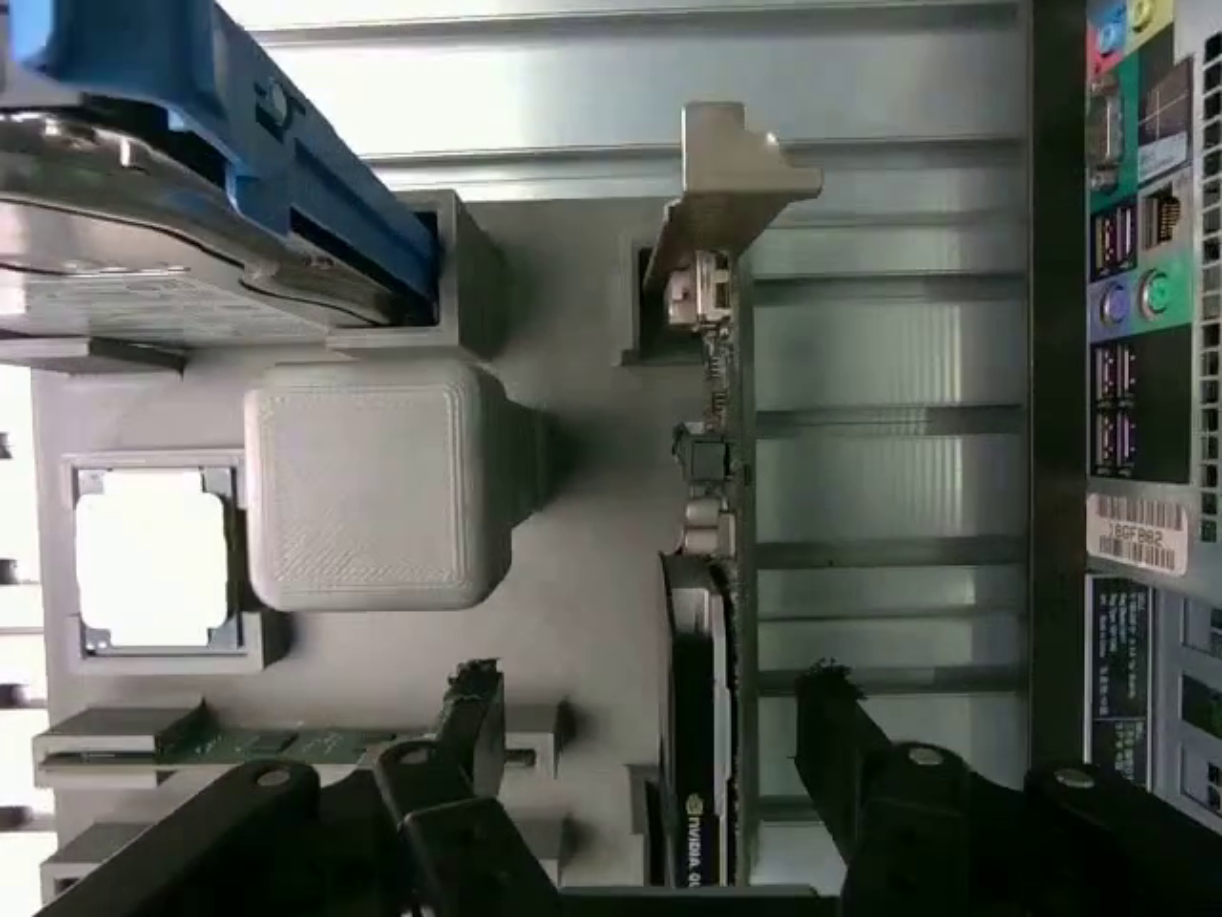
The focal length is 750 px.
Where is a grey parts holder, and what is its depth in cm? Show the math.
Location: (396, 472)
Edges: (394, 363), (394, 610)
Size in the image = 610 - 363 = 247 px
True size ≈ 2.8 cm
Distance = focal length × true size / size in the image = 750 × 2.8 / 247 = 8.5 cm
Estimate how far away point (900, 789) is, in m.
0.094
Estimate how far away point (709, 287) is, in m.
0.143
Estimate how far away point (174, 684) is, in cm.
22.7
